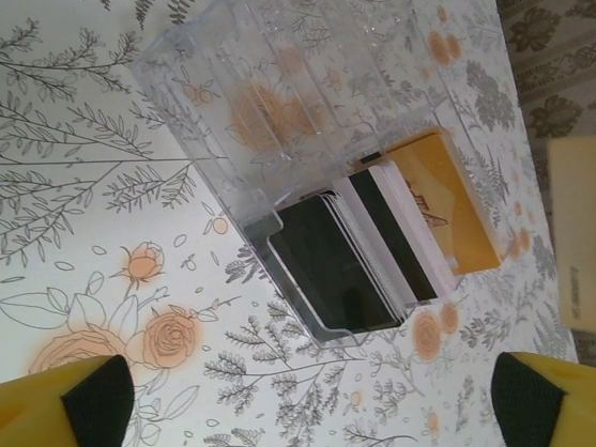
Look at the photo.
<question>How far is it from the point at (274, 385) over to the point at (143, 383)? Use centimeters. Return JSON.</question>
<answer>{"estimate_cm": 7.6}</answer>
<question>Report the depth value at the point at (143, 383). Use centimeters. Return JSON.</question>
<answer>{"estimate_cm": 19.2}</answer>
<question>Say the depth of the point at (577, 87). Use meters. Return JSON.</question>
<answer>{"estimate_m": 0.597}</answer>
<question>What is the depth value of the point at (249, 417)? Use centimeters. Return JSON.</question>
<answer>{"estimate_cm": 22.4}</answer>
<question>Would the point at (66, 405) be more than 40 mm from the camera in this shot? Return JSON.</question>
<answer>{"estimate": true}</answer>
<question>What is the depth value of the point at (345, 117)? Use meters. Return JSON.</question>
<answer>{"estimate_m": 0.322}</answer>
